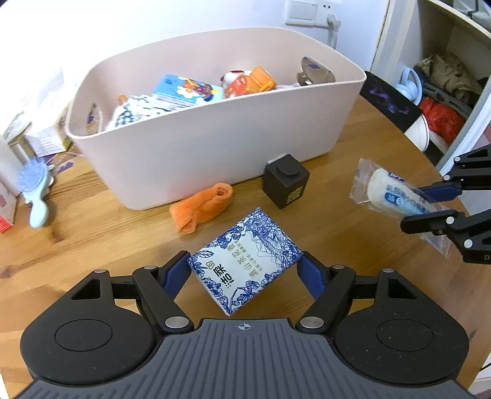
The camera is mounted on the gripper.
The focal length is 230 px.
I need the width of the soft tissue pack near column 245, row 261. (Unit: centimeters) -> About 4.1 cm.
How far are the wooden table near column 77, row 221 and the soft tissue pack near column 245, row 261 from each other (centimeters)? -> About 21.5 cm.
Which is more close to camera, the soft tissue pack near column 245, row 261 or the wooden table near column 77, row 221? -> The soft tissue pack sits closer.
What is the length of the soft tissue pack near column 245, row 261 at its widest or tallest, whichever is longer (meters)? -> Somewhere around 0.058 m.
